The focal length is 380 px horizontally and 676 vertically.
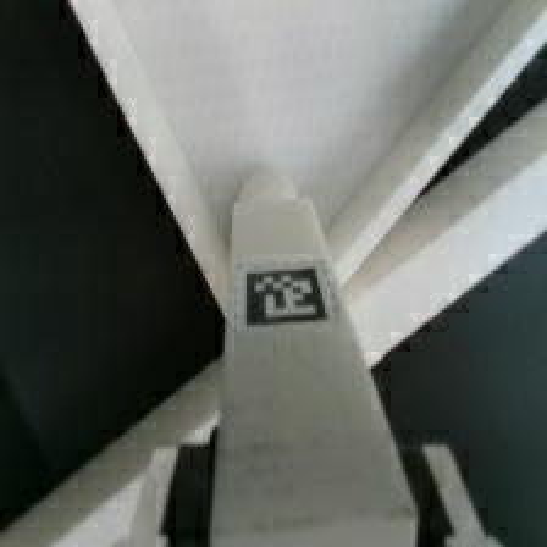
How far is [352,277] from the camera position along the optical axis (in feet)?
0.586

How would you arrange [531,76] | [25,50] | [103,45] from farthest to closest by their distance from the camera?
[531,76]
[25,50]
[103,45]

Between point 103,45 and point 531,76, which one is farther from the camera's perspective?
point 531,76

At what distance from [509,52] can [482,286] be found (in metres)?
0.073

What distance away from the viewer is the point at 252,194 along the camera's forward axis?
0.563 ft

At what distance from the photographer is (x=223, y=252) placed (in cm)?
17.7

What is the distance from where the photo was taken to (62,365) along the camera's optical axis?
190mm

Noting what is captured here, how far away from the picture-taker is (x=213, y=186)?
0.593ft

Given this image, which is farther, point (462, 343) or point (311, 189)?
point (462, 343)

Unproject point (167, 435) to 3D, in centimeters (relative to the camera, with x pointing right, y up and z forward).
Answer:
(-5.3, -4.5, 18.5)

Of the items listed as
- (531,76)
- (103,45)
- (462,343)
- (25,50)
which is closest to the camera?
(103,45)

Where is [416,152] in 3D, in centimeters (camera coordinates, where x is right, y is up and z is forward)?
(6.1, 2.9, 16.9)

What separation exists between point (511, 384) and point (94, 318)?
22.7cm

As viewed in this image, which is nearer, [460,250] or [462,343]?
[460,250]

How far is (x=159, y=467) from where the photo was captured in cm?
8.4

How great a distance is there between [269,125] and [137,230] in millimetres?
68

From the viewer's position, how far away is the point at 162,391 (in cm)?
19.9

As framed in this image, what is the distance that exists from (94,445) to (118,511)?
0.033 m

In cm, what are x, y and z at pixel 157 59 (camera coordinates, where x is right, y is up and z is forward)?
(-5.2, 5.1, 16.7)

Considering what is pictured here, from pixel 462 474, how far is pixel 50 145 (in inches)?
9.48

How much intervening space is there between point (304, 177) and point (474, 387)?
12.3 centimetres

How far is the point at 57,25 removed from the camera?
0.530 ft

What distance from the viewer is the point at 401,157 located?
176 millimetres
